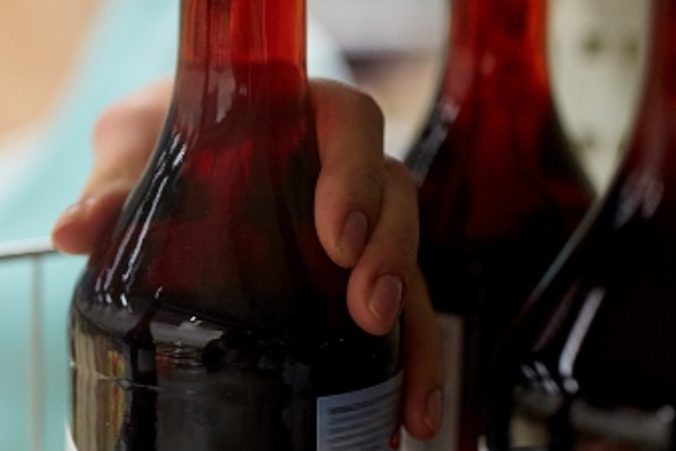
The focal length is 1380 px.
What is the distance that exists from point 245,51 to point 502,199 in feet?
0.49

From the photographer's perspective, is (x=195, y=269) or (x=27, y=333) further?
(x=27, y=333)

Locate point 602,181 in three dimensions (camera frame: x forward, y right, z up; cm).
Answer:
(66, 12, 2)

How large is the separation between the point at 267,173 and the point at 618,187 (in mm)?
111

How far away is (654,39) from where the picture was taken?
14.0 inches

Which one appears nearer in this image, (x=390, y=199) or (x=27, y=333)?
(x=390, y=199)

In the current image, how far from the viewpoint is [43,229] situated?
1.15 m

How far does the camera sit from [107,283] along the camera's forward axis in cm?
42

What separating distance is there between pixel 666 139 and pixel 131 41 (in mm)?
952

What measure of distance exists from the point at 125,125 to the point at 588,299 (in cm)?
24

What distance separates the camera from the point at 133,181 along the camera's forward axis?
1.69 ft

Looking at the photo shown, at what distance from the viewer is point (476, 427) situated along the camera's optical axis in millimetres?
522

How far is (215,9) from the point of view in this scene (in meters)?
0.42

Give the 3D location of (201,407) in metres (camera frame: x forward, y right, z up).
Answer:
(0.40, -0.04, -0.05)

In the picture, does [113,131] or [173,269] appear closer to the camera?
[173,269]

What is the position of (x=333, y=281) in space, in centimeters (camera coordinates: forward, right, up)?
(42, 0, -2)

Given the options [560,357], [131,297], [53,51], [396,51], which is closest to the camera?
[560,357]

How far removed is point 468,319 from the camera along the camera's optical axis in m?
0.52

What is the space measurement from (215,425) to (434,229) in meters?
0.17

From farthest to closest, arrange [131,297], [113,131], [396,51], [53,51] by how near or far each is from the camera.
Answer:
[396,51] → [53,51] → [113,131] → [131,297]

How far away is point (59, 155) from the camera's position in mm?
1174

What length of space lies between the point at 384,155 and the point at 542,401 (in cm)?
14

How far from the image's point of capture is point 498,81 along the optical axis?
1.80 feet
